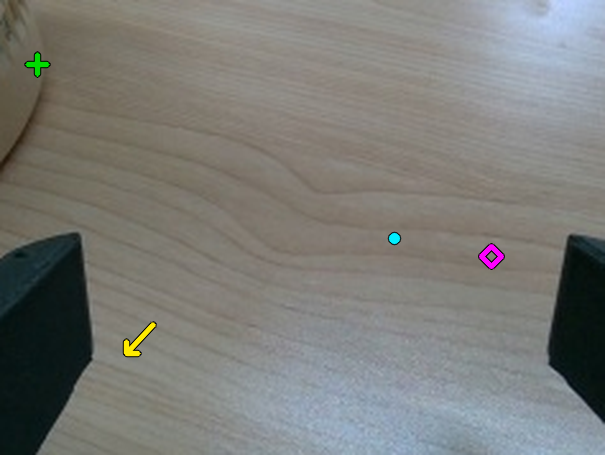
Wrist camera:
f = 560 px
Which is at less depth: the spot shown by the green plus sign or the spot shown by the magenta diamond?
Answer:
The spot shown by the magenta diamond
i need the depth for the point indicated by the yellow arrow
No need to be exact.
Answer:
142 mm
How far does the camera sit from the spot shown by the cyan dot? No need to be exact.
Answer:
160 mm
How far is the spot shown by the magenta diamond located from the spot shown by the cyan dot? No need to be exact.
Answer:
26 mm
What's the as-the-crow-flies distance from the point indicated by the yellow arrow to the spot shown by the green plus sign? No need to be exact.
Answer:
121 mm
